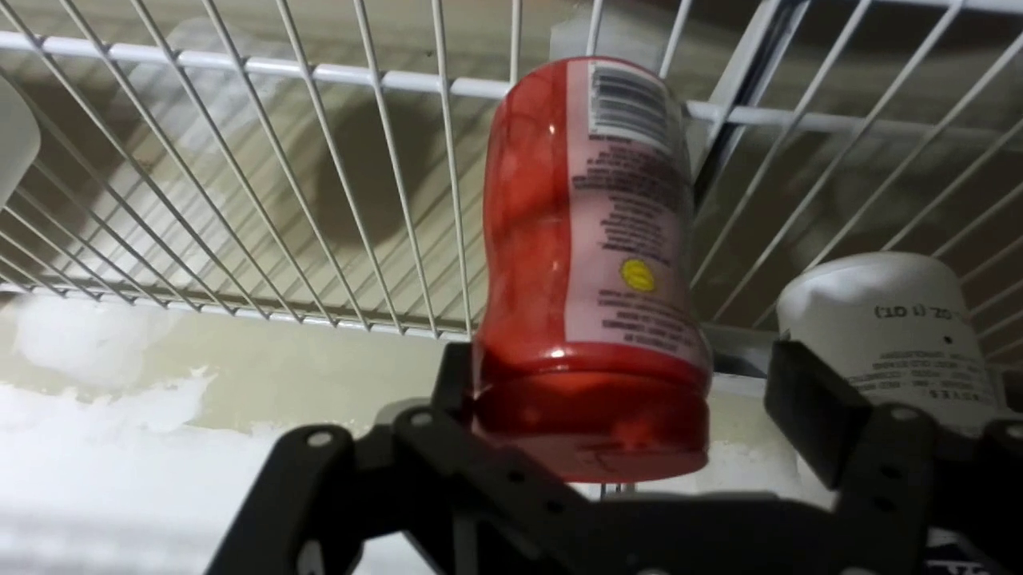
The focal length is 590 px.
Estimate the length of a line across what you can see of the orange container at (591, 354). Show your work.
Real span ≈ 5.4 cm
Edge pixels: (490, 270), (687, 270)
Apparent span = 687 - 490 = 197 px
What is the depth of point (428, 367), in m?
0.44
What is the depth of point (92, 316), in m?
0.44
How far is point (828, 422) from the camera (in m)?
0.13
